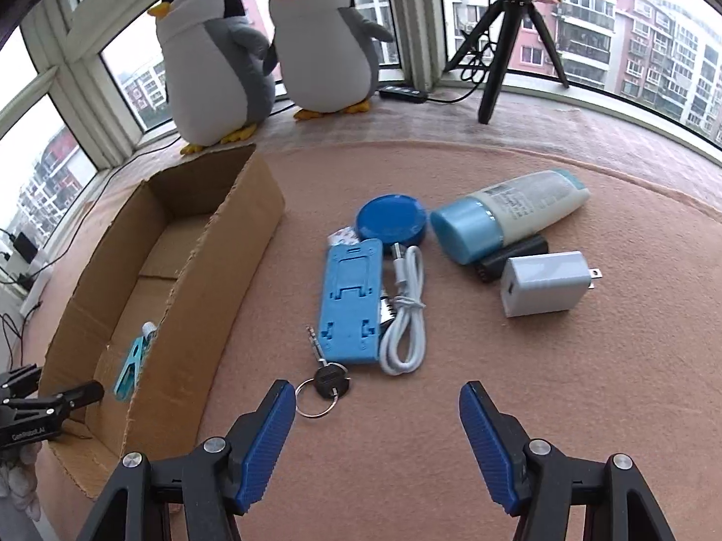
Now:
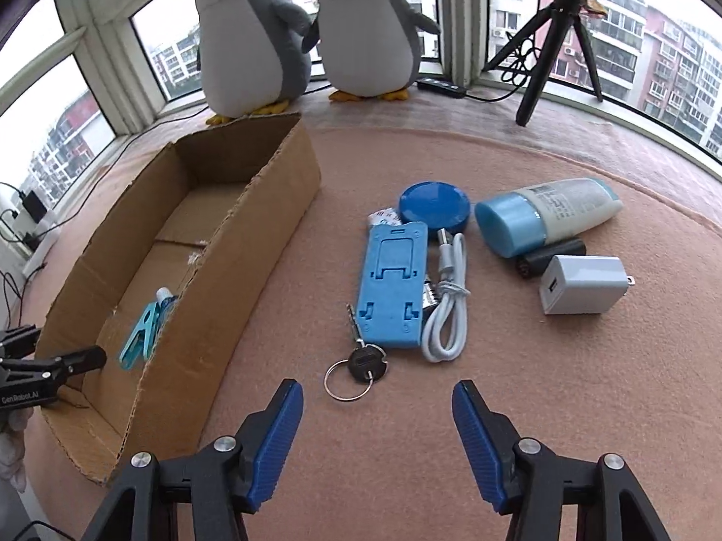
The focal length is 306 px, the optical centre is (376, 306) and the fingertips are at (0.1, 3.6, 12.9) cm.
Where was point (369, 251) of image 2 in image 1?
[327, 272]
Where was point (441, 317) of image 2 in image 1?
[396, 331]
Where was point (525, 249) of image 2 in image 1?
[482, 253]
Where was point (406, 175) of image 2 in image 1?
[366, 189]
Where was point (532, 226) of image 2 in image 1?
[486, 230]
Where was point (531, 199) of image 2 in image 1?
[485, 202]
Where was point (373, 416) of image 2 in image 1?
[340, 430]
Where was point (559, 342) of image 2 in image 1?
[522, 344]
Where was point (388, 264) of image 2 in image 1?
[345, 284]
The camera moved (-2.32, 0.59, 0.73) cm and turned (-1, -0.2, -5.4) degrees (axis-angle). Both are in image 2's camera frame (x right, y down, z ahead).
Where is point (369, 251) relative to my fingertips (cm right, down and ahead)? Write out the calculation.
Match in image 1: (327, 272)
Lens distortion: small
Without the rotation = (327, 272) rotated by (1, 0.2, 5.4) degrees = (332, 262)
Disparity in x = 332 - 369 = -37 px
Pixels from centre = 332 - 376 = -44 px
Depth = (focal length * move right - pixels from centre * move ahead) / disparity = (306 * (-2.32) - (-44) * 0.73) / (-37) = (-709.92 - (-32.12)) / (-37) = -677.8 / (-37) = 18.3 cm
Right of the camera = (x - centre x) * depth / focal length = (369 - 376) * 18.3 / 306 = -0.4 cm
Down from the camera = (y - centre y) * depth / focal length = (251 - 306) * 18.3 / 306 = -3.3 cm
From the fingertips = (right, down, depth) - fingertips = (-0.4, -3.3, 18.3) - (0.1, 3.6, 12.9) = (-0.5, -6.9, 5.4) cm
Between the fingers? no
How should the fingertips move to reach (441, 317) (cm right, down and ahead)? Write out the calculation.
Match in image 1: (396, 331)
Lens distortion: small
Without the rotation = (396, 331) rotated by (1, 0.2, 5.4) degrees = (395, 327)
Disparity in x = 395 - 441 = -46 px
Pixels from centre = 395 - 376 = 19 px
Depth = (focal length * move right - pixels from centre * move ahead) / disparity = (306 * (-2.32) - 19 * 0.73) / (-46) = (-709.92 - 13.87) / (-46) = -723.79 / (-46) = 15.7 cm
Right of the camera = (x - centre x) * depth / focal length = (441 - 376) * 15.7 / 306 = 3.3 cm
Down from the camera = (y - centre y) * depth / focal length = (317 - 306) * 15.7 / 306 = 0.6 cm
From the fingertips = (right, down, depth) - fingertips = (3.3, 0.6, 15.7) - (0.1, 3.6, 12.9) = (3.2, -3.0, 2.8) cm
Between the fingers? no
